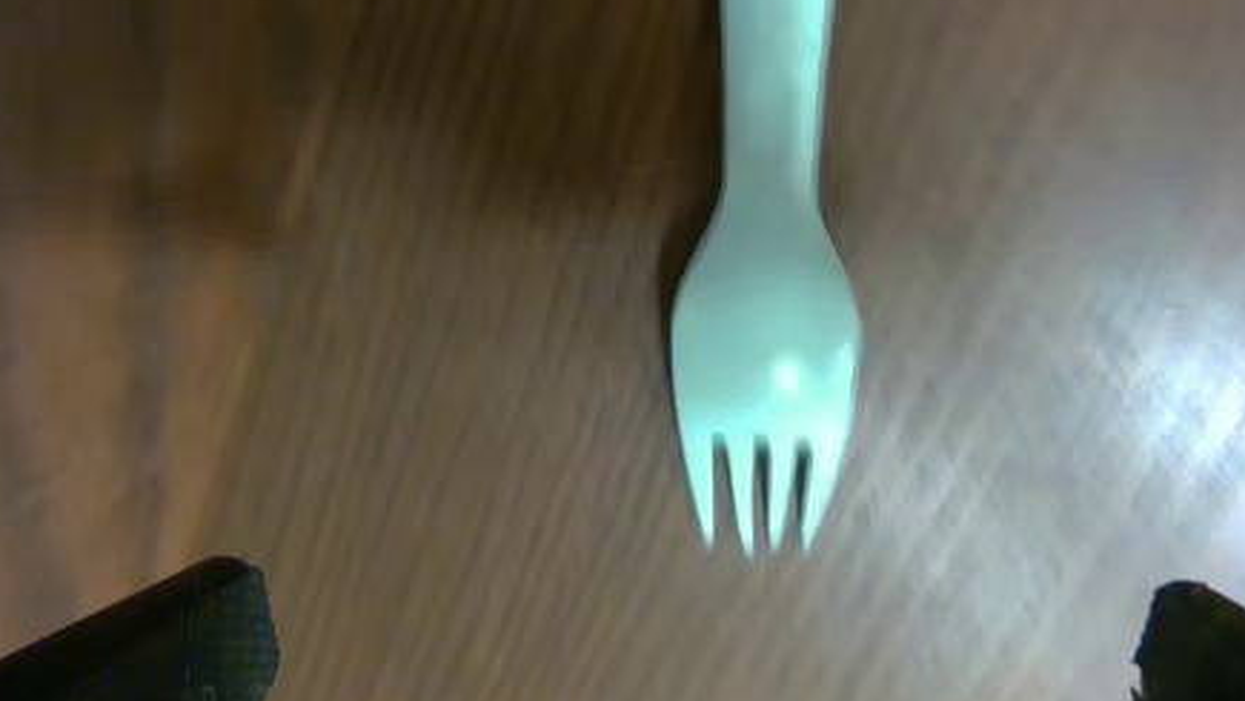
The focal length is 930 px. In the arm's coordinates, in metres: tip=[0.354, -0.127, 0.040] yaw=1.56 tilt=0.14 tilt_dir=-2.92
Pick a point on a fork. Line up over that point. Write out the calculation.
Fork: at (768, 313)
Where the gripper would land: (709, 454)
Gap right in the image ≈ 0.008 m
Gap up in the image ≈ 0.023 m
Image right, in the arm's axes = (cos(yaw), sin(yaw)) = (cos(1.56), sin(1.56)) = (0.011, 1.000)
Image up, in the arm's axes = (-sin(yaw), cos(yaw)) = (-1.000, 0.011)
Move = gap right × image right + gap up × image up = 0.008 × (0.011, 1.000) + 0.023 × (-1.000, 0.011) = (-0.023, 0.008) m
New position = tip + move = (0.354, -0.127) + (-0.023, 0.008) = (0.331, -0.119) m
Distance to move = √((-0.023)² + 0.008²) = 0.024 m
Lined up before moving (within 0.02 m)? 0.024 ≥ 0.02, so no
